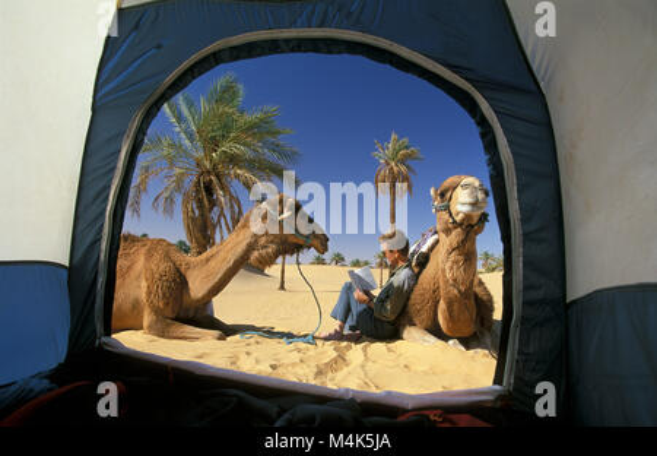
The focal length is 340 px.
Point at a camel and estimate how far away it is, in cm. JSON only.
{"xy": [200, 278], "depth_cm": 283.3}
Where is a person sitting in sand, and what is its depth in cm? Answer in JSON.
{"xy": [377, 307], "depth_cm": 250.4}
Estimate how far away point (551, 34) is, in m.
1.490
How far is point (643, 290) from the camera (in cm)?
123.4
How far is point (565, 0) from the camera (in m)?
1.447
